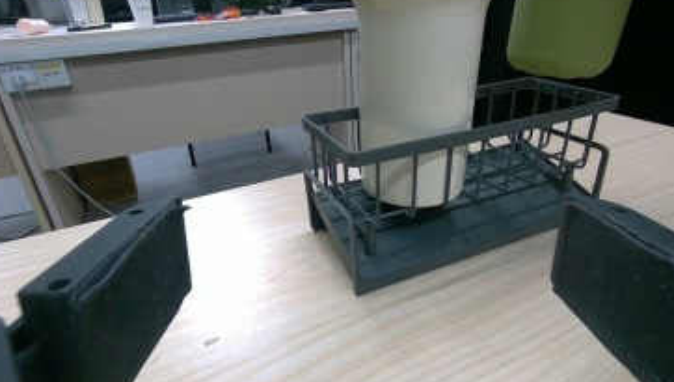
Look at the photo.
| the spot at pixel (391, 377) observed depth | 221 mm |
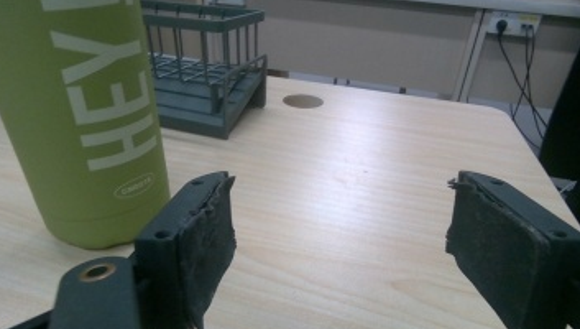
| the spot at pixel (33, 254) observed depth | 201 mm |
